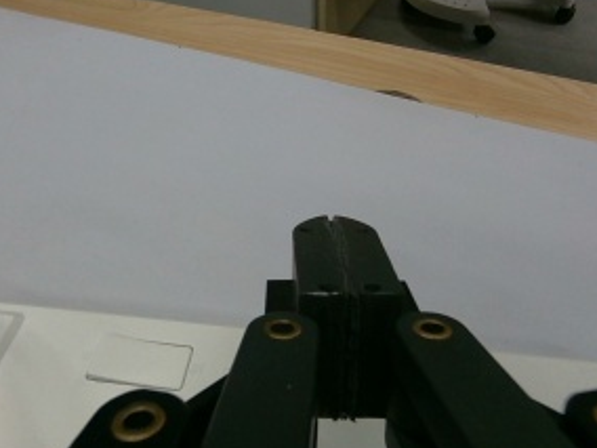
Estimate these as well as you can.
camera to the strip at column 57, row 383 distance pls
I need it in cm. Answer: I'd say 13.1 cm.
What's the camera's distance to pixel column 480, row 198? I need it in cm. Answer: I'd say 21.1 cm.
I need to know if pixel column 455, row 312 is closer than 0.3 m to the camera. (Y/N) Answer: Y
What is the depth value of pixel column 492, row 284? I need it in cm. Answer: I'd say 18.0 cm.
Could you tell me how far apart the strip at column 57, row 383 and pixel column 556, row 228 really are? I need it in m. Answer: About 0.198 m.
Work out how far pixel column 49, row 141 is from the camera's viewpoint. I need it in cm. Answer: It's about 24.8 cm away.
